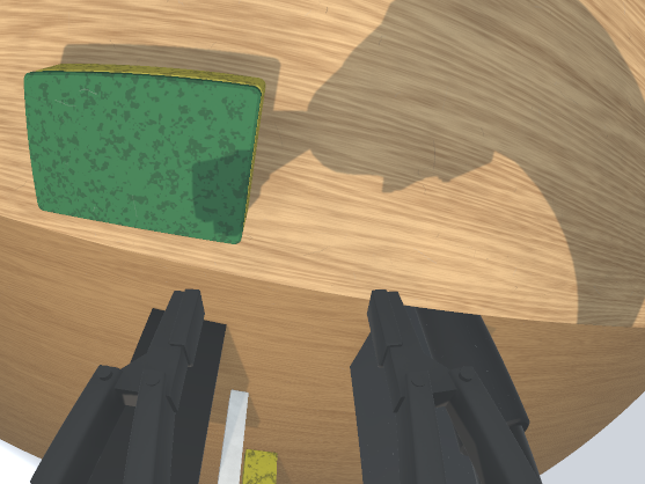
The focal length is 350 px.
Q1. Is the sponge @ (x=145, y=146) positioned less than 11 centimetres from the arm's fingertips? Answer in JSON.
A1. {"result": true}

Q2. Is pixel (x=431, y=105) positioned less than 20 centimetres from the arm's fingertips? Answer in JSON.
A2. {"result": true}

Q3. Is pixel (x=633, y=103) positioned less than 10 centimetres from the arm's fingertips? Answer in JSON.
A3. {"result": false}

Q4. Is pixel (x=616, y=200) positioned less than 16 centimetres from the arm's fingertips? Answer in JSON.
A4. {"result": false}

